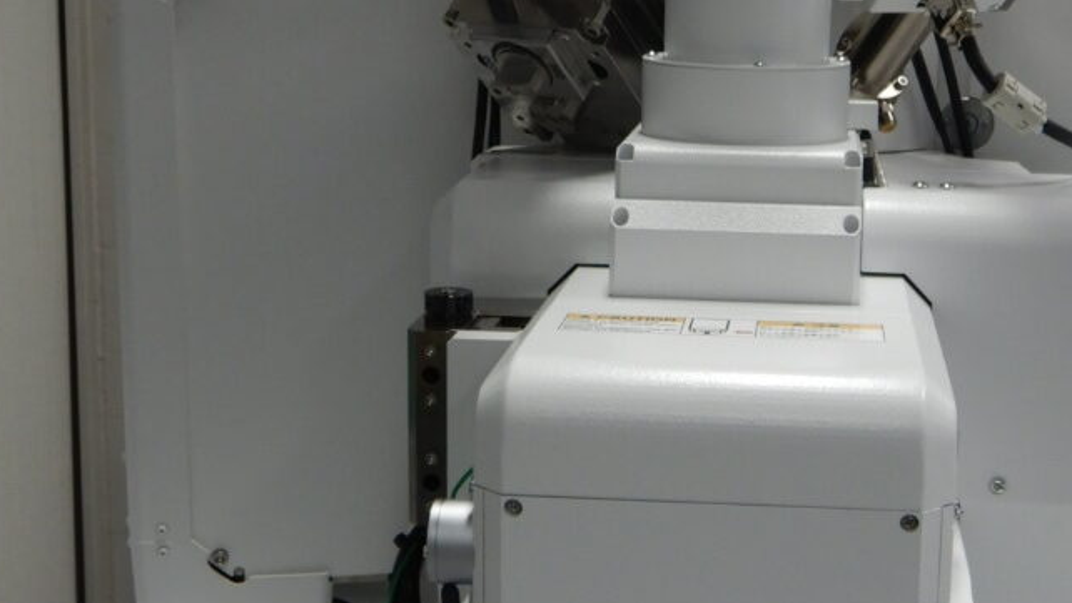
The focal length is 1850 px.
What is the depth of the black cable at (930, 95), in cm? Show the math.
Edges: (915, 54), (951, 154)
Real size ≈ 7.1 cm
Size in the image = sqrt((951 - 915)^2 + (154 - 54)^2) = 106 px
Depth = focal length * real size / size in the image = 1850 * 7.1 / 106 = 123.9 cm
